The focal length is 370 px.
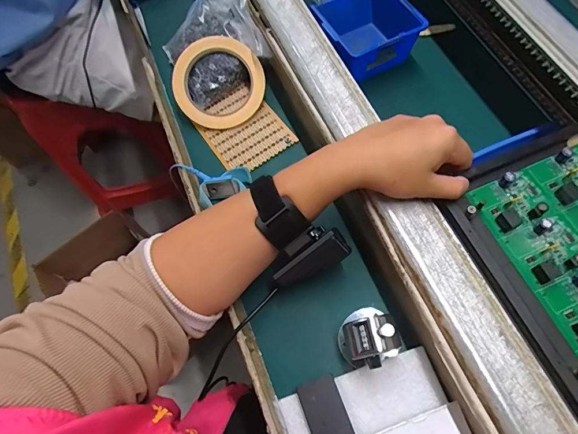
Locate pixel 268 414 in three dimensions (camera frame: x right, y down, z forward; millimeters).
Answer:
(-16, 161, 300)

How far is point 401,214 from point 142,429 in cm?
25.3

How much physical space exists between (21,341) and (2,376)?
0.027m

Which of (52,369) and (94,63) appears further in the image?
(94,63)

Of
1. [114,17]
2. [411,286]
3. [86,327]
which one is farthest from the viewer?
[114,17]

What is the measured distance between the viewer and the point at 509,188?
1.076 feet

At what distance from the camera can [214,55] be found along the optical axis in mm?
455

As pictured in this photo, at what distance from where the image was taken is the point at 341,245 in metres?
0.319

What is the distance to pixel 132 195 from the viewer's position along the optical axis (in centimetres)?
115.2

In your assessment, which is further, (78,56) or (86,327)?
(78,56)

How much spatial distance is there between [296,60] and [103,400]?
0.349 meters

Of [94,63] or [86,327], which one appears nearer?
[86,327]

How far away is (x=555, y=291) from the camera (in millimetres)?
286

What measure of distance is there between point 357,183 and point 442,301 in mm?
113

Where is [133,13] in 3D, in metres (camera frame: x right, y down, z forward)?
(-0.220, -0.289, 0.547)

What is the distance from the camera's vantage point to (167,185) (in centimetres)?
115.8

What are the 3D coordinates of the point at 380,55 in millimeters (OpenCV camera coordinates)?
(126, -219, 503)

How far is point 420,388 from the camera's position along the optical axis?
11.78 inches

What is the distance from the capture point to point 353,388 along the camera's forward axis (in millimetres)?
309

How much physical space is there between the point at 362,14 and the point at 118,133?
3.109 feet

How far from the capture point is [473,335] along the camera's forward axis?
265 mm

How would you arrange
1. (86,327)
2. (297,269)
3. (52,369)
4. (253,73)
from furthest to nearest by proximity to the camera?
(253,73) → (297,269) → (86,327) → (52,369)
